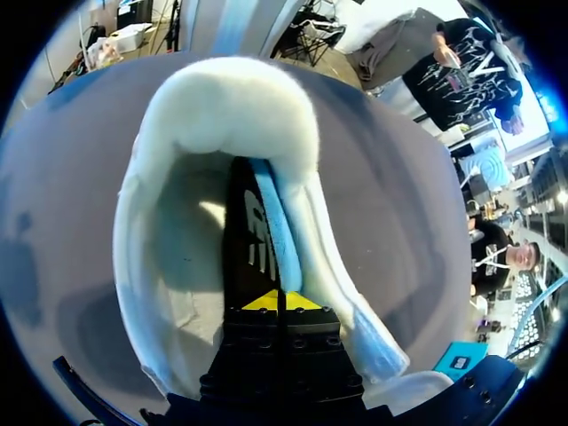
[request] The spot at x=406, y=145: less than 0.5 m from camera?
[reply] yes
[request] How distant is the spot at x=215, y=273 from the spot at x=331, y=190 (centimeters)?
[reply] approx. 13.4 cm
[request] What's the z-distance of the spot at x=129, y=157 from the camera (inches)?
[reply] approx. 4.6 in
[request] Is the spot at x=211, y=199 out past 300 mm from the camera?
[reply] no
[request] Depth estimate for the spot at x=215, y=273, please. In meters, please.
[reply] approx. 0.127 m
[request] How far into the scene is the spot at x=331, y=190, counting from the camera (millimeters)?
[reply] approx. 186 mm
